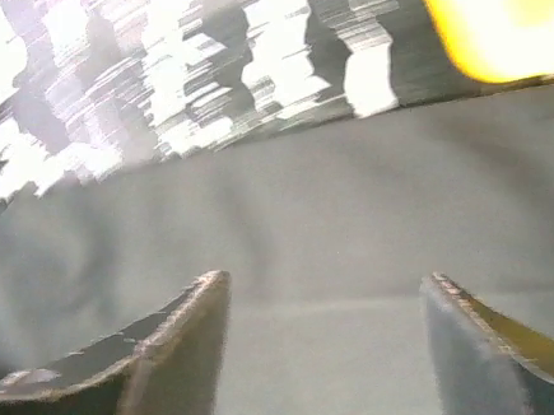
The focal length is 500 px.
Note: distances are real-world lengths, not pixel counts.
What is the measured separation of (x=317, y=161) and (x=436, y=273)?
8.8cm

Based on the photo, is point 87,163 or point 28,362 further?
point 28,362

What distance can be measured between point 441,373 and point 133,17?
0.252 m

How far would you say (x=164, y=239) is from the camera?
32.1cm

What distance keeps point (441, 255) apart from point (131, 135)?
0.193 meters

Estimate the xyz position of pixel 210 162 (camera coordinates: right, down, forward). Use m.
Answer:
(-0.037, -0.026, 0.294)

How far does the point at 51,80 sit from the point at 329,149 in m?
0.180

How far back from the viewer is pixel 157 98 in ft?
0.970

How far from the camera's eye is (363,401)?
300mm

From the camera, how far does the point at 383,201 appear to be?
261 mm

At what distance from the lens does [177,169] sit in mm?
304

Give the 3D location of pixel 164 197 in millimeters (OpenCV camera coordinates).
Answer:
(-67, -6, 312)

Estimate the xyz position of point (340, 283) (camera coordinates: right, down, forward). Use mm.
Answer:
(37, 43, 283)

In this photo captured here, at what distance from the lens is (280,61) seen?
26.2cm

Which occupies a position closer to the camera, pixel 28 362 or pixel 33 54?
pixel 33 54

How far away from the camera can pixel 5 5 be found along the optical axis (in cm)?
31.8

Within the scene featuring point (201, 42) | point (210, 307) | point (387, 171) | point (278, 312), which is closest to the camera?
point (210, 307)

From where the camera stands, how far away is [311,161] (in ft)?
0.887

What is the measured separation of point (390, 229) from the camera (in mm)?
264

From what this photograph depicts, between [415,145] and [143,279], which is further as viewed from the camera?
[143,279]

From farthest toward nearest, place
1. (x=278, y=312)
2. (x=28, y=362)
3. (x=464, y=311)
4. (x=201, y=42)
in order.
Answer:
(x=28, y=362) → (x=278, y=312) → (x=201, y=42) → (x=464, y=311)

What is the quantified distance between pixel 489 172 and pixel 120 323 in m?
0.263

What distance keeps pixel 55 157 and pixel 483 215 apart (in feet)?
0.870
